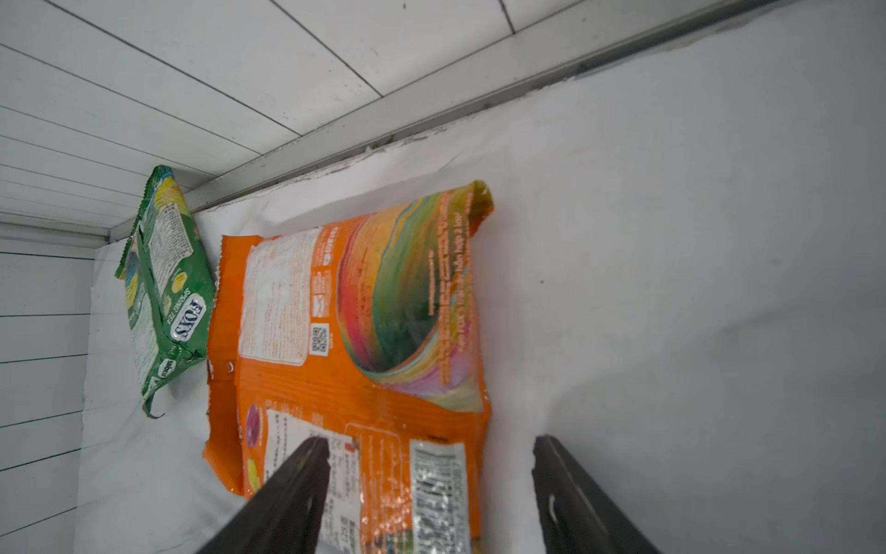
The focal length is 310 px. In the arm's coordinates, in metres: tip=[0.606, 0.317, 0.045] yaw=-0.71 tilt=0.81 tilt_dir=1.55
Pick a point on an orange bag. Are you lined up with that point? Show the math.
Orange bag: at (355, 345)
Where the gripper would land if it went straight down: (432, 454)
Error right in the picture: about -0.032 m
Error up in the picture: about 0.029 m
Picture right, in the arm's axes = (cos(yaw), sin(yaw)) = (cos(-0.71), sin(-0.71)) = (0.758, -0.652)
Picture up, in the arm's axes = (-sin(yaw), cos(yaw)) = (0.652, 0.758)
Move = error right * picture right + error up * picture up = -0.032 * (0.758, -0.652) + 0.029 * (0.652, 0.758) = (-0.005, 0.043) m
Target = tip + move = (0.606, 0.317) + (-0.005, 0.043) = (0.601, 0.360) m
Distance to move = sqrt((-0.005)^2 + 0.043^2) = 0.043 m
Lined up (within 0.02 m)? 0.043 >= 0.02, so no
